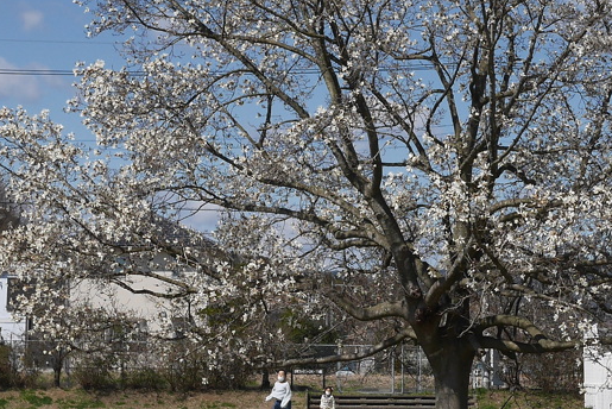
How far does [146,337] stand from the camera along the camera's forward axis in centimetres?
1403

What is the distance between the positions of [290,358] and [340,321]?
0.79 meters

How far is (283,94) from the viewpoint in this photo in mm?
13886

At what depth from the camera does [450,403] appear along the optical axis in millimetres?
14518

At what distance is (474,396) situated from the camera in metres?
36.9

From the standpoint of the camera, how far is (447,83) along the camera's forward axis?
1391 centimetres

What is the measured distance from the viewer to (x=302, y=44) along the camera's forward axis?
46.4 feet

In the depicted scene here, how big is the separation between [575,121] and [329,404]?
17.3 m

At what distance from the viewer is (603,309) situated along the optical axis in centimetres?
1254

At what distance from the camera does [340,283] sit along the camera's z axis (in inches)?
558

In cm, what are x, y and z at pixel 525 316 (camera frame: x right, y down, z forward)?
(281, 144, 1448)

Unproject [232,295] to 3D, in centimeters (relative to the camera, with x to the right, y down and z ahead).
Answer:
(-84, 104, 1326)

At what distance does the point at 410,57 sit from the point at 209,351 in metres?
4.27

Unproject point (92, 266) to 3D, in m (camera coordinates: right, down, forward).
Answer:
(-2.53, 0.73, 13.76)

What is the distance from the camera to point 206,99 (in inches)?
544

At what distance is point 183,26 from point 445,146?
3.61m

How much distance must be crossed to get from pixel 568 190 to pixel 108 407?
27.4m

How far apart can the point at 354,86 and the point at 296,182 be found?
134 cm
